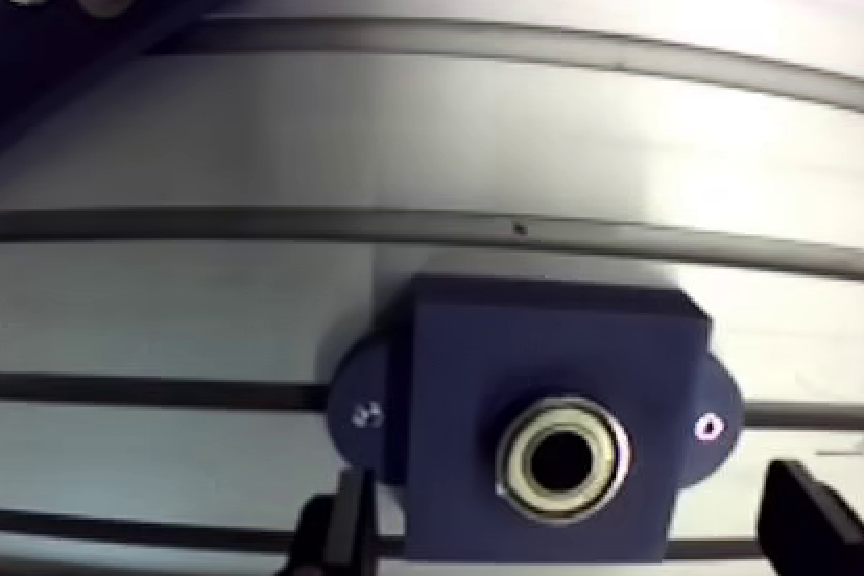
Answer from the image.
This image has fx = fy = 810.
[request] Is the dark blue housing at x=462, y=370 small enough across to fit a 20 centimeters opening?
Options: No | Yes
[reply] Yes
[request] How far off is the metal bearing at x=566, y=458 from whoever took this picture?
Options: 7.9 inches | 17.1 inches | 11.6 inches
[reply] 7.9 inches
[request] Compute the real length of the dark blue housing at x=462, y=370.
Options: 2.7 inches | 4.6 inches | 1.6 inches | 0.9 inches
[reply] 4.6 inches
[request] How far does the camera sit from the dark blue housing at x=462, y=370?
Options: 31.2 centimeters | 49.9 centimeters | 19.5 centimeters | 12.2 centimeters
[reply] 19.5 centimeters
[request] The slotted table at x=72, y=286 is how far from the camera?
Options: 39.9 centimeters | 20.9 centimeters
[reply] 20.9 centimeters
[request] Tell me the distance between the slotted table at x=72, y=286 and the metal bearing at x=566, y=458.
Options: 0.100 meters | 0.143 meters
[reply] 0.143 meters
